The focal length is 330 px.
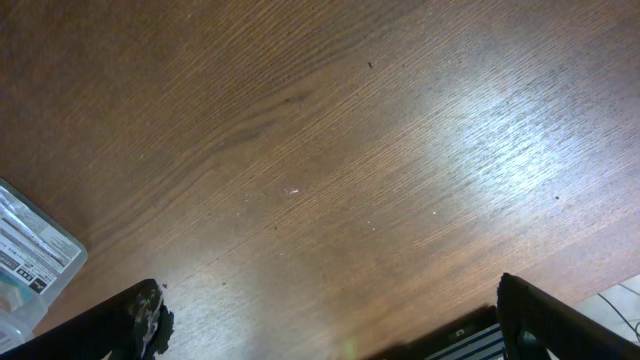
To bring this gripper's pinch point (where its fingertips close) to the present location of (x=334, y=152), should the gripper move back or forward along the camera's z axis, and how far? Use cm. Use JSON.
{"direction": "forward", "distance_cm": 18.2}

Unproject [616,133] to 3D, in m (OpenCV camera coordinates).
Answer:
(0.261, -0.040, 0.280)

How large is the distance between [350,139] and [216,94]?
113 mm

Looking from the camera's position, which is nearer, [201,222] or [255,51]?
[255,51]

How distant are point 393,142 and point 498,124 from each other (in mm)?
89

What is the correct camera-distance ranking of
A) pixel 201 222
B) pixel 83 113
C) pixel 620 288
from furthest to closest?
pixel 620 288
pixel 201 222
pixel 83 113

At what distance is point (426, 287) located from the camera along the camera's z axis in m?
0.352

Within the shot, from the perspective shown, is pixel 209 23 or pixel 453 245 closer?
pixel 209 23

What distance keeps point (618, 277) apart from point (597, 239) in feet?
0.228

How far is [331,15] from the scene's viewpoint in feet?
0.755

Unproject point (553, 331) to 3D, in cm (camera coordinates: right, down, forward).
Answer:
(5.0, 3.2, 6.7)

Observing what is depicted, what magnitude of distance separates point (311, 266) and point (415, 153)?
0.502ft

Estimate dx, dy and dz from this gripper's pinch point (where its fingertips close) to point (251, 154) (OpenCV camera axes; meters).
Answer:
(-0.055, -0.056, 0.180)

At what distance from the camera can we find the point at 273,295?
34.8 centimetres

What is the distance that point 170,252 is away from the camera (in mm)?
317

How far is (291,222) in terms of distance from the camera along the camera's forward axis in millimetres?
307

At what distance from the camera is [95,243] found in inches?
12.17

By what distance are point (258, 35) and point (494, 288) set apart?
1.153 ft

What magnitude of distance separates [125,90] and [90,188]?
99mm

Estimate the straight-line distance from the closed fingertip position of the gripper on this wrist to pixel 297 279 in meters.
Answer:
0.255

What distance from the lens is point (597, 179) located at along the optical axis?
30.0cm

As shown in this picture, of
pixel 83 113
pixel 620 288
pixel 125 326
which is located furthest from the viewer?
pixel 620 288

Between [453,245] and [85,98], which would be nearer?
[85,98]

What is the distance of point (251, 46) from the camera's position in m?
0.237

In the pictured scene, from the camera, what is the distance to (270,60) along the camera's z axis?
24.2 cm

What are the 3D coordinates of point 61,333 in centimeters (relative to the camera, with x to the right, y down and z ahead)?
(-5.0, 3.0, 6.3)

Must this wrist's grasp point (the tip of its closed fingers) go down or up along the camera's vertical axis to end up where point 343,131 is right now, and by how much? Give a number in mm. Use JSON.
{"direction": "up", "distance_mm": 74}
